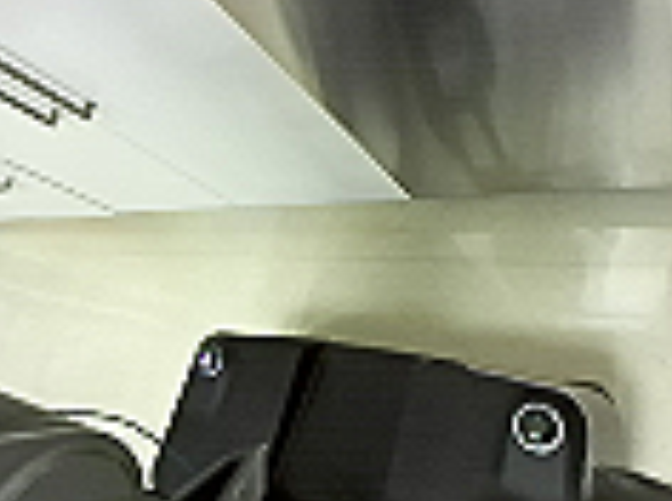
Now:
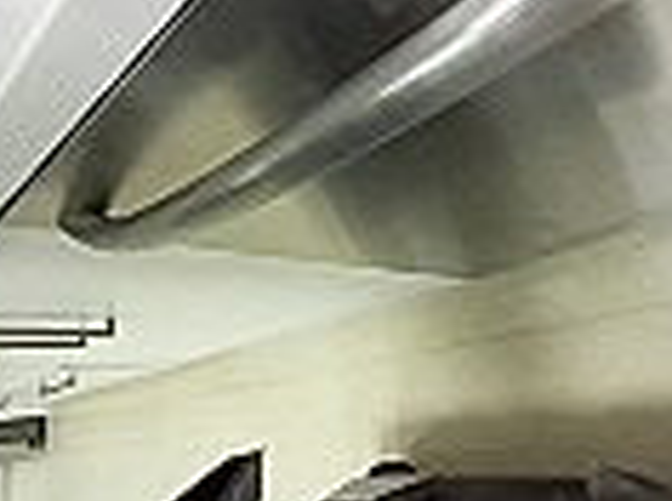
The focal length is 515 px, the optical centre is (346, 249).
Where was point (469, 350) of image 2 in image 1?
[389, 263]
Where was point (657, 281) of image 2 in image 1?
[560, 243]
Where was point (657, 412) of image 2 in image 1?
[521, 344]
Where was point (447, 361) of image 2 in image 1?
[366, 268]
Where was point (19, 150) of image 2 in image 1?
out of view
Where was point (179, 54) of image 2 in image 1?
out of view
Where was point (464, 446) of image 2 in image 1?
[354, 341]
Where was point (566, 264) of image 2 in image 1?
[494, 212]
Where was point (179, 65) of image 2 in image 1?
out of view
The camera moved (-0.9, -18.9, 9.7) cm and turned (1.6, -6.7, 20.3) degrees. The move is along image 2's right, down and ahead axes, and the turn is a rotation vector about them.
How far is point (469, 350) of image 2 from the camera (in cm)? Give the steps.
Match in image 1: (389, 263)
Lens distortion: small
With the camera's turn undone = (389, 263) rotated by (-1.6, 6.7, -20.3) degrees = (454, 251)
Parallax in y = 251 − 350 = -99 px
Pixels from centre = 251 − 249 = 2 px
Depth = (focal length × move down − pixels from centre × move ahead) / parallax = (515 × (-18.9) − 2 × 9.7) / (-99) = (-9733.5 − 19.4) / (-99) = -9752.9 / (-99) = 98.5 cm
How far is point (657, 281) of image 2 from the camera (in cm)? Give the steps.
Match in image 1: (560, 243)
Lens distortion: small
With the camera's turn undone = (560, 243) rotated by (-1.6, 6.7, -20.3) degrees = (619, 168)
Parallax in y = 168 − 281 = -113 px
Pixels from centre = 168 − 249 = -81 px
Depth = (focal length × move down − pixels from centre × move ahead) / parallax = (515 × (-18.9) − (-81) × 9.7) / (-113) = (-9733.5 − (-785.7)) / (-113) = -8947.8 / (-113) = 79.2 cm
